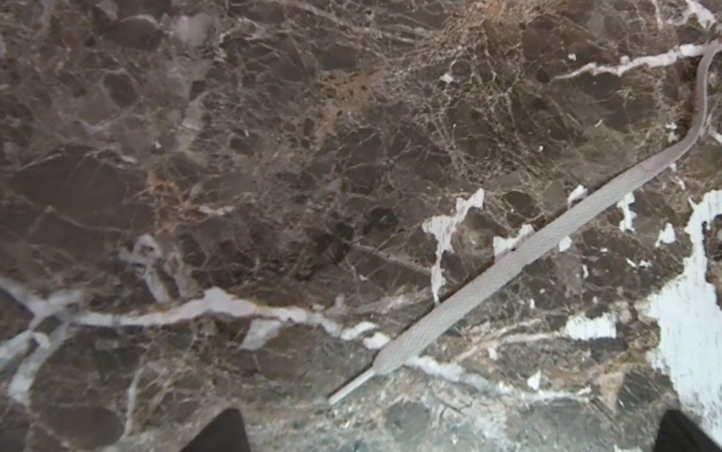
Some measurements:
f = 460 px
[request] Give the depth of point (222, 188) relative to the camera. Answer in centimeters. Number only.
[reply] 17
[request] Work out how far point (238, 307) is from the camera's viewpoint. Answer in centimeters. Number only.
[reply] 17
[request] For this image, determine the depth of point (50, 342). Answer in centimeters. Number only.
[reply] 16
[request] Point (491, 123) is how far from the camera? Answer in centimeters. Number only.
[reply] 17
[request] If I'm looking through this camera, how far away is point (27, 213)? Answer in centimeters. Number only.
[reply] 16
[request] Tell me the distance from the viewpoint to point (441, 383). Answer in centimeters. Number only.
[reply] 17
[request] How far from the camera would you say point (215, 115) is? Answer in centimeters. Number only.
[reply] 16
